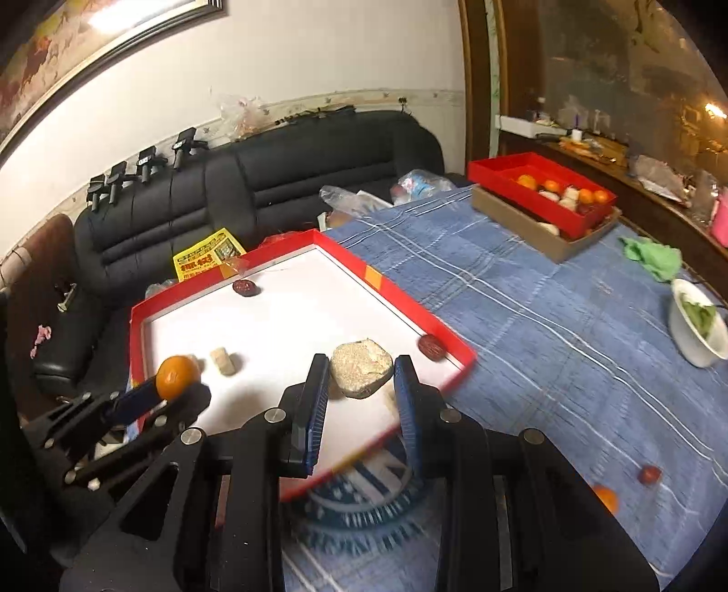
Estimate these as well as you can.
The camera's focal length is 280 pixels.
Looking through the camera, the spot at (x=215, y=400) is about 20.4 centimetres away.
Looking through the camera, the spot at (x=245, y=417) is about 19.4 centimetres away.
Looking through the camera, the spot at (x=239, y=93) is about 93.1 centimetres away.
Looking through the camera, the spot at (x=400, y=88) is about 114.8 centimetres away.
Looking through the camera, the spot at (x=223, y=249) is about 83.8 centimetres away.
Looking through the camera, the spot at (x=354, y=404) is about 20.6 centimetres away.
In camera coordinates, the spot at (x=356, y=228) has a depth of 42.4 centimetres.
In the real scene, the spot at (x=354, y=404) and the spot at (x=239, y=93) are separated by 135.4 centimetres, point to point.
